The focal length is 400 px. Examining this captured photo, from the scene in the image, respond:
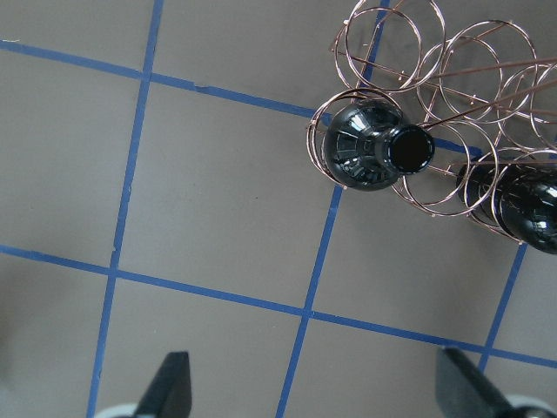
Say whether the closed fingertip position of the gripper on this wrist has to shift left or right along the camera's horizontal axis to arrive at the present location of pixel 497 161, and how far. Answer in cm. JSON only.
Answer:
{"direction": "right", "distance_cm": 18.3}

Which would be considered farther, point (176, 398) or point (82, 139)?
point (82, 139)

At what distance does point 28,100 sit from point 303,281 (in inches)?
15.11

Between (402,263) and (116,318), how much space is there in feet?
1.19

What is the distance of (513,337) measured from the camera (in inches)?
20.06

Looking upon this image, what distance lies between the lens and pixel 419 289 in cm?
49.8

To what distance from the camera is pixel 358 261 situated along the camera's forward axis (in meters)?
0.49

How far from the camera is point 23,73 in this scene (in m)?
0.45

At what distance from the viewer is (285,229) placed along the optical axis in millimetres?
485

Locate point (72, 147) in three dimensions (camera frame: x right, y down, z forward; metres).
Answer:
(-0.245, -0.068, 0.467)

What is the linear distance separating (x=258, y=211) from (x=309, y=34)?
0.21 m

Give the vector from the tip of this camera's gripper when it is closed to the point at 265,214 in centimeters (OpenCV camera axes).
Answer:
(-3.3, -5.0, 32.2)

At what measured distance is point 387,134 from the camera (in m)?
0.23

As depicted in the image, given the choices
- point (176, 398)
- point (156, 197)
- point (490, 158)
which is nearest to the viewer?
point (176, 398)

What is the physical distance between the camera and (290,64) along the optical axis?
452 mm

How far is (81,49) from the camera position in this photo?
44.8cm

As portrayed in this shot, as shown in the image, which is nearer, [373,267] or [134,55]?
[134,55]

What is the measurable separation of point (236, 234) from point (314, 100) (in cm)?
18.2

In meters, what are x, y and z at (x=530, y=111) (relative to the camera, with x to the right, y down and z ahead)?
(0.275, -0.105, 0.446)

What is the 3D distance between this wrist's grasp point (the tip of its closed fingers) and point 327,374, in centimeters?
39.3

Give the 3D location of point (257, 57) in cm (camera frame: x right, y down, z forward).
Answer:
(-3.0, -16.7, 45.0)

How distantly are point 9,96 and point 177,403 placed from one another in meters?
0.47

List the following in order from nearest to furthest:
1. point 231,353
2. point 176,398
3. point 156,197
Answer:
1. point 176,398
2. point 156,197
3. point 231,353

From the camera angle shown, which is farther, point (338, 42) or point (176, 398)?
point (338, 42)

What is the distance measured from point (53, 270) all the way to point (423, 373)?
19.04 inches

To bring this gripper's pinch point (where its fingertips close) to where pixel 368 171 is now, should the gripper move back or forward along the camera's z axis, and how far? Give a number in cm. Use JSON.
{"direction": "forward", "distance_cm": 13.8}

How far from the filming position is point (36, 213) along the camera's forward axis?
480 mm
